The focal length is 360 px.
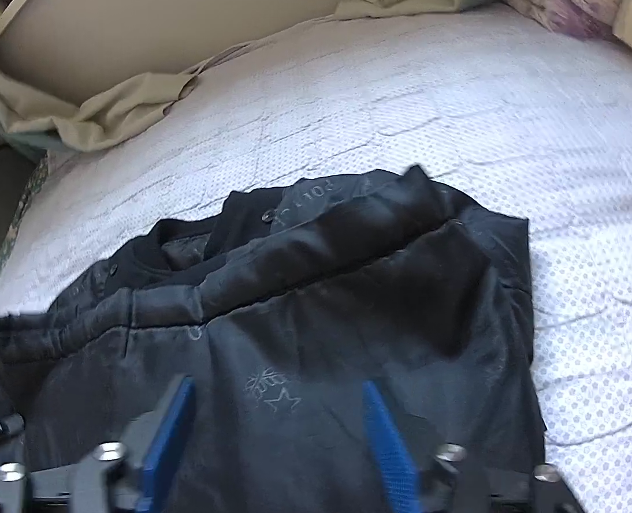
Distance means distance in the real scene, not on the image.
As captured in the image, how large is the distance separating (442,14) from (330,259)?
61.9 centimetres

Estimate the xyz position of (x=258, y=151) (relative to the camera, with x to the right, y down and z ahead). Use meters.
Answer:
(-0.070, -0.134, 0.432)

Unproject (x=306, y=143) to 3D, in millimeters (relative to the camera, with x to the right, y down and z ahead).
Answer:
(-9, -132, 399)

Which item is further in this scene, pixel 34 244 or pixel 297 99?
pixel 34 244

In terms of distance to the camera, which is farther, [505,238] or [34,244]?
[34,244]

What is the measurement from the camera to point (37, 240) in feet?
2.071

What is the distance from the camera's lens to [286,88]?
514mm

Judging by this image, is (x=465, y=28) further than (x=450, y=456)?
Yes

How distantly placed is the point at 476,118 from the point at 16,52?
112.6 centimetres

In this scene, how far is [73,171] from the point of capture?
2.453 ft

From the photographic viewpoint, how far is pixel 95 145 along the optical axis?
70.0 centimetres

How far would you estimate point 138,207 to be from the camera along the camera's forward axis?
477 mm

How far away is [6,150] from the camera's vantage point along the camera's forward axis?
83.0cm

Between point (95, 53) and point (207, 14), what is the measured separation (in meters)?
0.322

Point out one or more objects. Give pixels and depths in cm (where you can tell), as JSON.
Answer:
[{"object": "beige sheet", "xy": [116, 112], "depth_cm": 72.3}, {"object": "mattress", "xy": [452, 130], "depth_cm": 31.4}, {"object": "black jacket", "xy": [314, 360]}]

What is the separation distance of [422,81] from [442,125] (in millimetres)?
106

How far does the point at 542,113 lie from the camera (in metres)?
0.281

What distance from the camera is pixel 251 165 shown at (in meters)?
0.420
